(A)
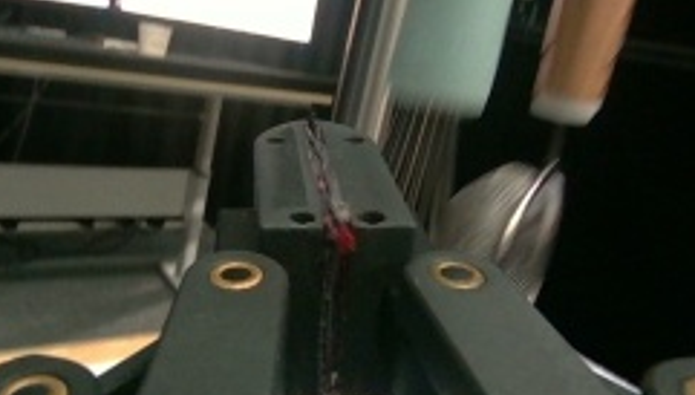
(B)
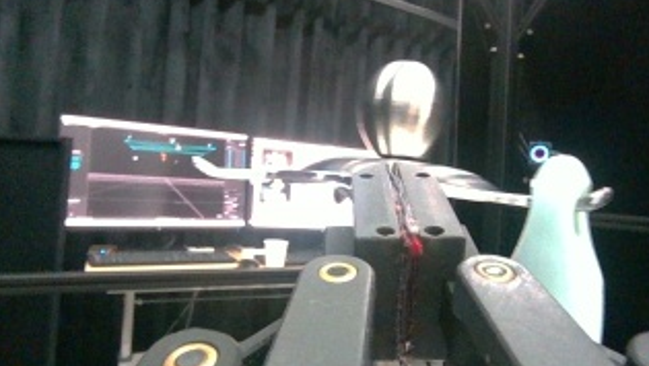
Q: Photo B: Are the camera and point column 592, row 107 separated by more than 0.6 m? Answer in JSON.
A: {"answer": true}
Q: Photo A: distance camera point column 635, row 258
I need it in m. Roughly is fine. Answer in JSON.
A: {"answer_m": 1.4}
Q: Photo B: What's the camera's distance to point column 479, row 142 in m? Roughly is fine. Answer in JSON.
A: {"answer_m": 1.5}
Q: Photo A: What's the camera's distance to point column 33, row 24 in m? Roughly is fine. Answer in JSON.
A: {"answer_m": 1.4}
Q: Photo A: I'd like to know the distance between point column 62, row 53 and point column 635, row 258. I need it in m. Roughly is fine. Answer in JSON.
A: {"answer_m": 1.2}
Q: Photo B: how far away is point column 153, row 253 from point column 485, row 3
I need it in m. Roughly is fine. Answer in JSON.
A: {"answer_m": 1.4}
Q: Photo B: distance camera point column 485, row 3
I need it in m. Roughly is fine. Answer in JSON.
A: {"answer_m": 1.5}
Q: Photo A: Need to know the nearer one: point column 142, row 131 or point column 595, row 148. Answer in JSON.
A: {"answer": "point column 595, row 148"}
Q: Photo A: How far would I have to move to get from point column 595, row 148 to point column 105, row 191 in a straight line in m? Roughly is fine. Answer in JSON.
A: {"answer_m": 1.3}
